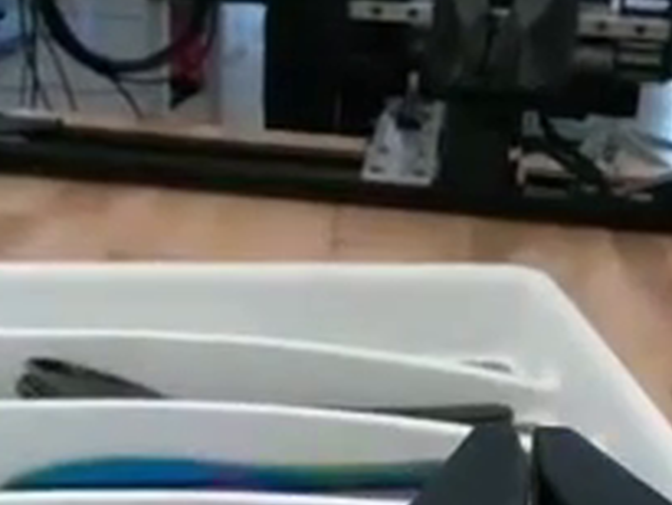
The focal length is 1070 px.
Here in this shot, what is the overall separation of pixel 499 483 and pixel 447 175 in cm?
68.4

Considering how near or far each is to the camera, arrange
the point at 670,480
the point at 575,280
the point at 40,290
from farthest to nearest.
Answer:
the point at 575,280
the point at 40,290
the point at 670,480

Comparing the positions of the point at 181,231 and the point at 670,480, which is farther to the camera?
the point at 181,231

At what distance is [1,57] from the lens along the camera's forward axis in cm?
186.2

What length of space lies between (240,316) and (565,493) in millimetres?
417

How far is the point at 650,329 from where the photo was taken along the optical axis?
58.9cm

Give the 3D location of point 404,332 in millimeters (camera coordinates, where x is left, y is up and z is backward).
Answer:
(-34, -39, -509)

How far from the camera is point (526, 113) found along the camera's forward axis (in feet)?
2.474

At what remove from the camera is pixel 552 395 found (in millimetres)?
465

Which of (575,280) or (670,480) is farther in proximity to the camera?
(575,280)

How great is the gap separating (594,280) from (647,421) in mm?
271

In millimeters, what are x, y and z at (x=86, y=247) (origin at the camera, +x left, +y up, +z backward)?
(149, 2, -660)

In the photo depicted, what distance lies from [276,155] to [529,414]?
0.412 metres

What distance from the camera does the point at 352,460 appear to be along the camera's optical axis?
411 millimetres

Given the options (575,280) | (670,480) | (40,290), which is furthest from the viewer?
(575,280)

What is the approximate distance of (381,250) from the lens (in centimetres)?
68.0

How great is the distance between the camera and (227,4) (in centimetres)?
112.1

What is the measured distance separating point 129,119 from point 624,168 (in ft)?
1.339

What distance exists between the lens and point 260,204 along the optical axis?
0.755 meters

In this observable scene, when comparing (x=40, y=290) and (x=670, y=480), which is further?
(x=40, y=290)

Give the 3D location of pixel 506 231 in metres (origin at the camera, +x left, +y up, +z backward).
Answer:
(-0.120, 0.014, -0.734)

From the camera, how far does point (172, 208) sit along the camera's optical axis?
74.3 centimetres
